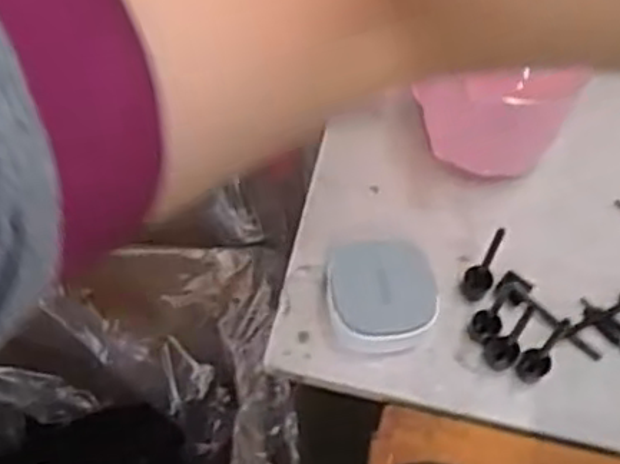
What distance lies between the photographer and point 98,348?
0.791 metres

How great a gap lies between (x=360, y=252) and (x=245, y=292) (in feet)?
1.074

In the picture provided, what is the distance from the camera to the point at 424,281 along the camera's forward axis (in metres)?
0.418

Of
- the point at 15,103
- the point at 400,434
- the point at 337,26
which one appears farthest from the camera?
the point at 400,434

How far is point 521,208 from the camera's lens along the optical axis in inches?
18.96

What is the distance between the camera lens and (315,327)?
17.33 inches

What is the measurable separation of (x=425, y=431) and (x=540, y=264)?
11.8cm

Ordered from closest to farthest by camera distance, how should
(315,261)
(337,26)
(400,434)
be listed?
(337,26), (400,434), (315,261)

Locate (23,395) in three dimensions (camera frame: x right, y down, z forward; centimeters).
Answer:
(-28.8, 16.5, 85.4)

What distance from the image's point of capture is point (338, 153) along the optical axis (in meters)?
0.490

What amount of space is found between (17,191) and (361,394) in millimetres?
303

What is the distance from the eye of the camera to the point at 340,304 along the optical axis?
425mm

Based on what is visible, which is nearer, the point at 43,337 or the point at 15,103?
the point at 15,103

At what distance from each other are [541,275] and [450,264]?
50mm

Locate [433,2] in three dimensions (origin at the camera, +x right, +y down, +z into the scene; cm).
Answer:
(2.6, -4.8, 18.5)

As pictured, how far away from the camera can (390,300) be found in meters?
0.418

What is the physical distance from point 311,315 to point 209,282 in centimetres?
32.6

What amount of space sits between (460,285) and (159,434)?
1.907ft

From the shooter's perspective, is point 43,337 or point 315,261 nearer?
point 315,261

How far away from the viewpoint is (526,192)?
1.590 ft

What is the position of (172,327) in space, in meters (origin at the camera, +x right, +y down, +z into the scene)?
(-0.129, 0.090, 0.802)

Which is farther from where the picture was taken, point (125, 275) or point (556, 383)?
point (125, 275)

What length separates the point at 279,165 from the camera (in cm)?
81.2
